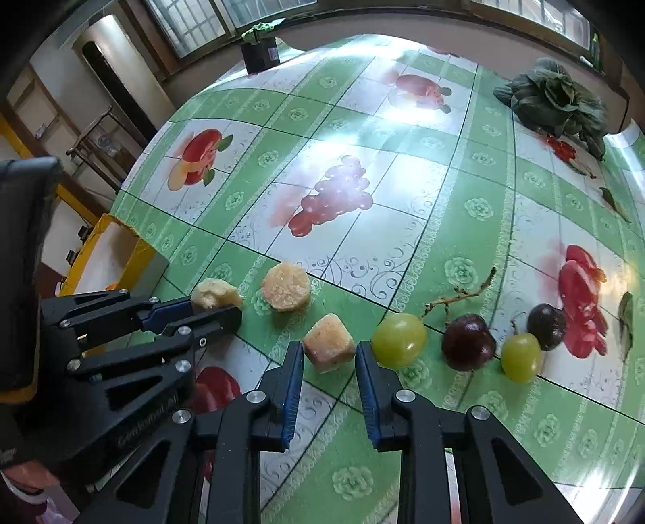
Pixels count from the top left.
| the spot at pixel (x=343, y=374) camera distance | 13.0 cm. |
| the spot at pixel (x=227, y=262) to the spot at pixel (x=259, y=161) dist | 11.7 cm. |
| the spot at pixel (x=259, y=161) camera range | 22.7 cm. |
| the spot at pixel (x=408, y=246) depth value | 15.1 cm. |
